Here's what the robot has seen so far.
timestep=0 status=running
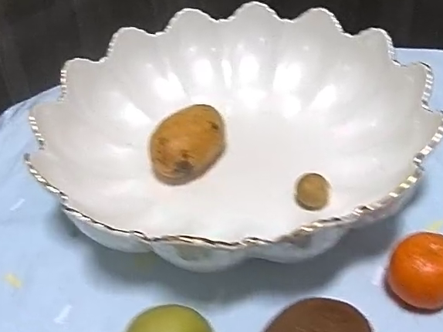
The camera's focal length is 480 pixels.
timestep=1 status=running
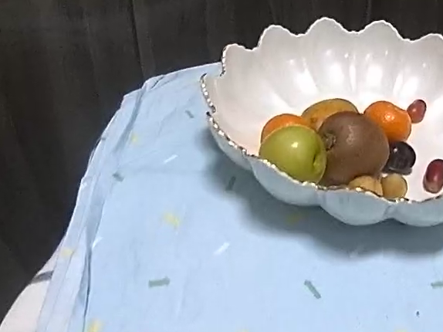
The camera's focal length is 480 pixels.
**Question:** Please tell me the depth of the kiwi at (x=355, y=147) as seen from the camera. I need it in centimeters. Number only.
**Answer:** 34.0

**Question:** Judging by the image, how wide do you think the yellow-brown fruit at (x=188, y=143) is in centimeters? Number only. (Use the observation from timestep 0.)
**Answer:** 5.7

